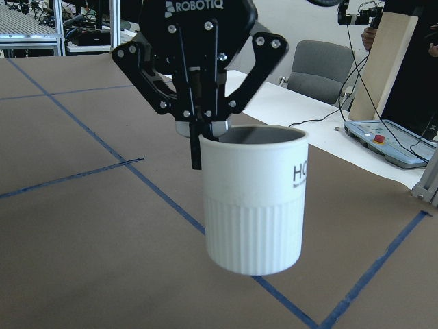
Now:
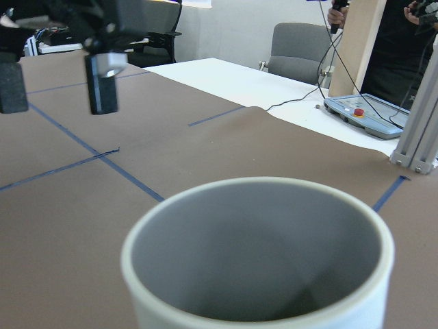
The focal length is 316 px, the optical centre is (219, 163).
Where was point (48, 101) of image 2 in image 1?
[77, 103]
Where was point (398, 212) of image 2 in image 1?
[419, 248]
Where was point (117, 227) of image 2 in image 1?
[141, 237]
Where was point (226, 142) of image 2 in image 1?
hidden
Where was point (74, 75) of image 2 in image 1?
[102, 78]
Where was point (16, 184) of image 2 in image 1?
[44, 184]
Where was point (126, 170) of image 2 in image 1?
[151, 180]
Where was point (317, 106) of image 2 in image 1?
[337, 128]
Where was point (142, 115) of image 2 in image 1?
[167, 125]
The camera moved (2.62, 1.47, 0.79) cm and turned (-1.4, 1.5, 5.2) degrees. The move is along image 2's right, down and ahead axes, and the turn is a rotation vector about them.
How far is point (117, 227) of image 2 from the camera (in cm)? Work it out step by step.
Match in image 1: (141, 237)
Lens distortion: small
Corrected for the turn = (141, 237) rotated by (1.4, -1.5, -5.2) degrees = (139, 236)
Shift in x = 139 - 117 = 22 px
Pixels from centre = 139 - 219 = -80 px
Depth = (focal length * move right - pixels from centre * move ahead) / shift = (316 * 2.62 - (-80) * 0.79) / 22 = (827.92 - (-63.2)) / 22 = 891.12 / 22 = 40.5 cm
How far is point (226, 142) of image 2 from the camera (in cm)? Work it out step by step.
Match in image 1: hidden, so can't triangulate
Depth: about 62.9 cm
